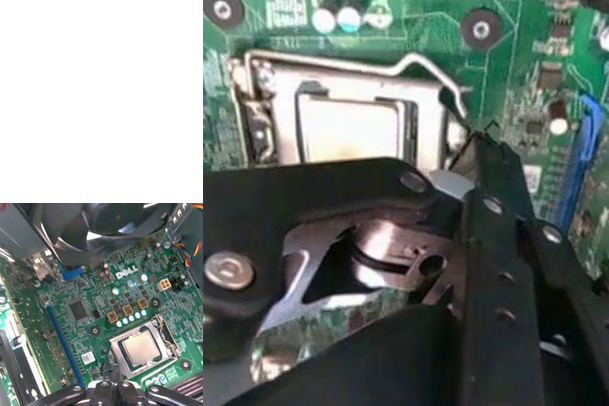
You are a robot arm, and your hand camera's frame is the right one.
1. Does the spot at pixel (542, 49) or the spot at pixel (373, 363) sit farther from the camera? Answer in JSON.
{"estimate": "spot at pixel (542, 49)"}
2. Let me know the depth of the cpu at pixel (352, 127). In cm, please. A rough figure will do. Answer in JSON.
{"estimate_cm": 18}
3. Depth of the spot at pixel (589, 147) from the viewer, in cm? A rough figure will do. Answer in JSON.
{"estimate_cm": 16}
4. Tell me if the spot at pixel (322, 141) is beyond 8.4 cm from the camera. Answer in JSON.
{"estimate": true}
